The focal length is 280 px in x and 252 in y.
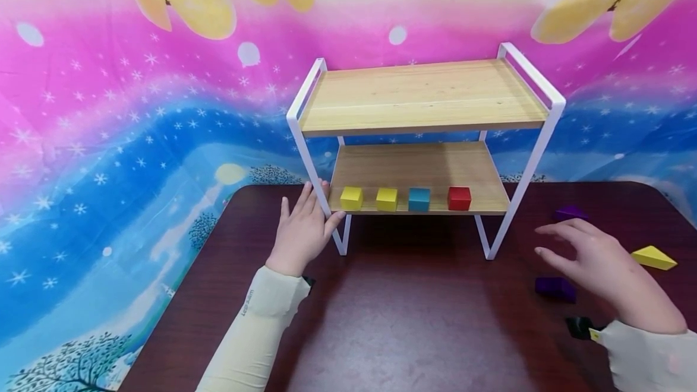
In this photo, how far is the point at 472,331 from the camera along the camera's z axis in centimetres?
45.3

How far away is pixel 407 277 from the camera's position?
20.80 inches

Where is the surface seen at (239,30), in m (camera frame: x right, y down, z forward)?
(-0.171, -0.290, 0.435)

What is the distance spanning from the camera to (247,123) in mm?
571

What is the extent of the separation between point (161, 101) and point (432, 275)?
2.095 ft

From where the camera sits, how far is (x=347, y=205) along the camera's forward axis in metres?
0.450

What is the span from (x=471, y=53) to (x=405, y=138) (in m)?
0.199

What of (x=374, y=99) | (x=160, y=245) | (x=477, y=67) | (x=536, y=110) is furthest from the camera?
(x=160, y=245)

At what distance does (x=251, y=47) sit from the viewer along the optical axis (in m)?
0.457

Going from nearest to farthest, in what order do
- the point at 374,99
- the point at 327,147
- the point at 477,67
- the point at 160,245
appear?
the point at 374,99 < the point at 477,67 < the point at 160,245 < the point at 327,147

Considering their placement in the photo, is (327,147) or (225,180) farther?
(225,180)

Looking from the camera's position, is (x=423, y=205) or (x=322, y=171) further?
(x=322, y=171)

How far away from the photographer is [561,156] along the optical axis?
60.6 cm

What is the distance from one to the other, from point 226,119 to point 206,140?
96 mm

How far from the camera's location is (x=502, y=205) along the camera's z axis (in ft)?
1.413

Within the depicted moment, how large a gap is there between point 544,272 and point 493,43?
0.438m

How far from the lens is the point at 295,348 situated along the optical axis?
46.9 centimetres

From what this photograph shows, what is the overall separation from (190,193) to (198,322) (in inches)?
11.27

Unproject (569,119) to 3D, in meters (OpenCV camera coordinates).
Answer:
(0.444, -0.172, 0.554)

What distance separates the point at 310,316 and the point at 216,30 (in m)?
0.539

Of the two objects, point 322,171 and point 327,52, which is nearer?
point 327,52

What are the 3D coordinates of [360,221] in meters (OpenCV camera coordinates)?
(0.026, 0.062, 0.627)

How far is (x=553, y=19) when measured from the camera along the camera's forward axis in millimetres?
364
